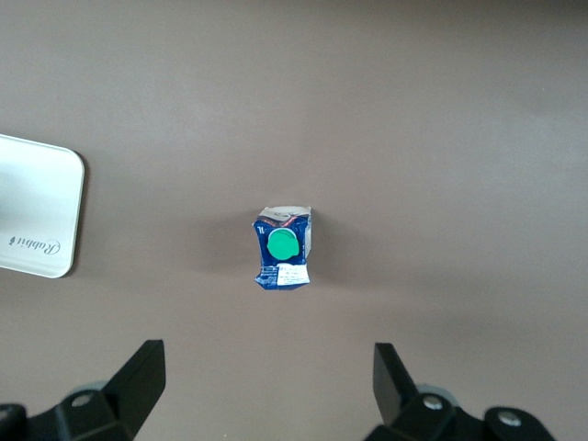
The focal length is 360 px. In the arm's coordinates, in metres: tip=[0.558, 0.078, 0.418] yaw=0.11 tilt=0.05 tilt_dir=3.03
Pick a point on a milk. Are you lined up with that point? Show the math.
Milk: at (283, 249)
Where the gripper would land: (294, 256)
Offset right in the picture ≈ -0.012 m
Offset up in the picture ≈ 0.007 m
Picture right, in the arm's axes = (cos(yaw), sin(yaw)) = (cos(0.11), sin(0.11)) = (0.994, 0.110)
Picture up, in the arm's axes = (-sin(yaw), cos(yaw)) = (-0.110, 0.994)
Move = offset right × picture right + offset up × picture up = -0.012 × (0.994, 0.110) + 0.007 × (-0.110, 0.994) = (-0.013, 0.006) m
Goal = tip + move = (0.558, 0.078) + (-0.013, 0.006) = (0.545, 0.084) m
Length of the move = √((-0.013)² + 0.006²) = 0.014 m
Lined up (within 0.02 m)? 0.014 < 0.02, so yes
